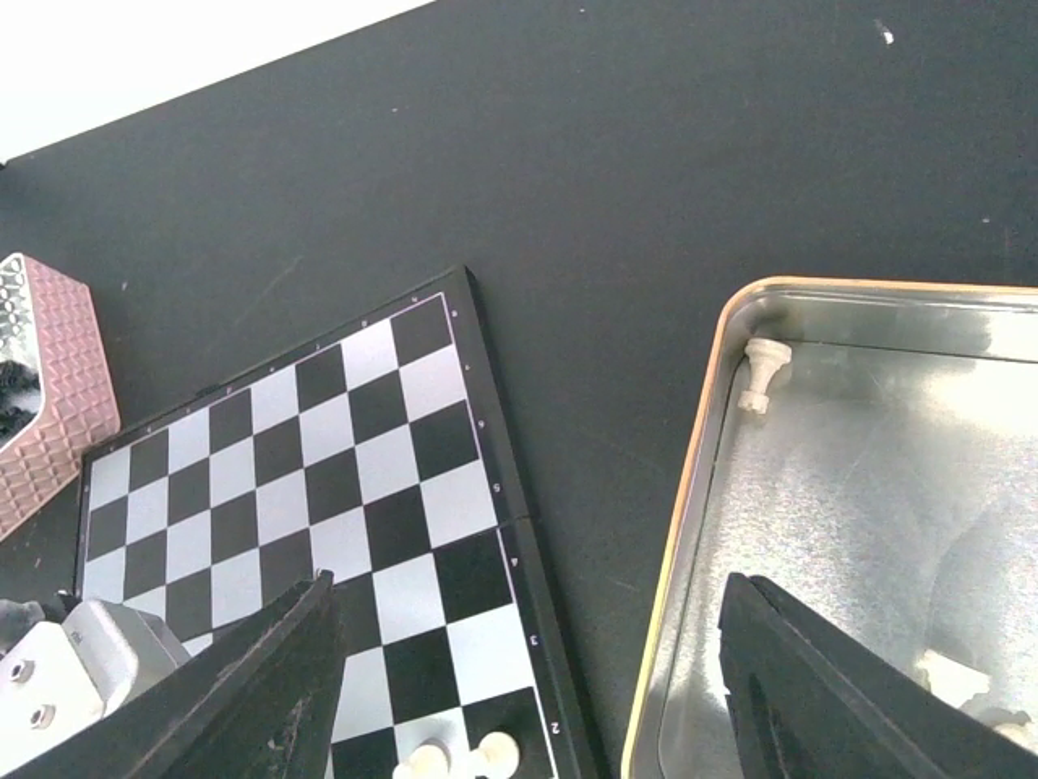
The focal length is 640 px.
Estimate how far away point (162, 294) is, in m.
0.456
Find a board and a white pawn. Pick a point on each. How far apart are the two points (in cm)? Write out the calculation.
Board: at (354, 458), depth ≈ 31.3 cm
White pawn: at (495, 758), depth ≈ 22.9 cm
Gap in the image plane ≈ 12.4 cm
Depth gap = 31.3 − 22.9 = 8.4 cm
Total distance = √(gap in the image plane² + depth gap²) = √(12.4² + 8.4²) = 15.0 cm
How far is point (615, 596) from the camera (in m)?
0.256
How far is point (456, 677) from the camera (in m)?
0.253
